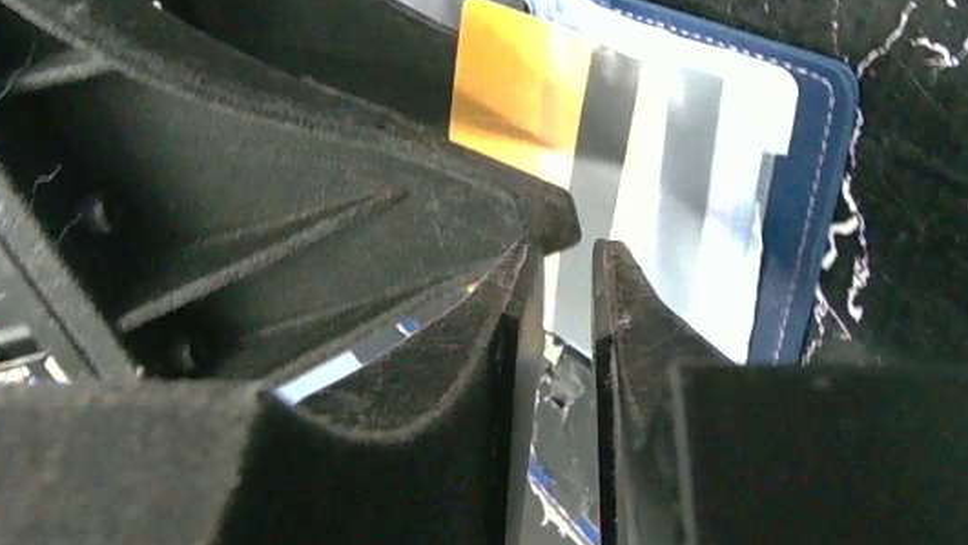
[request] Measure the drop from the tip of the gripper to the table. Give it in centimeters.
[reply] around 4.3 centimeters
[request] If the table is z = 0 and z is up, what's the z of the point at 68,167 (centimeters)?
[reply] around 11.0 centimeters
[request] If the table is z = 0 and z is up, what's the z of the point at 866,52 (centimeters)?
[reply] around 0.0 centimeters
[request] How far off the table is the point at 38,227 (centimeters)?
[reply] around 11.7 centimeters
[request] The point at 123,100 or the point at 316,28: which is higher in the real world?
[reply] the point at 123,100
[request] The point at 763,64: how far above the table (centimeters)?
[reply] around 0.0 centimeters
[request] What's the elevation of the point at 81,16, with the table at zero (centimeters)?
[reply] around 10.5 centimeters
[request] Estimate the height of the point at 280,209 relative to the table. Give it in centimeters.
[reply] around 8.4 centimeters
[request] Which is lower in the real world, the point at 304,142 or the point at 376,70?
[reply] the point at 376,70
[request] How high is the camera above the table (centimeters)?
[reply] around 12.4 centimeters
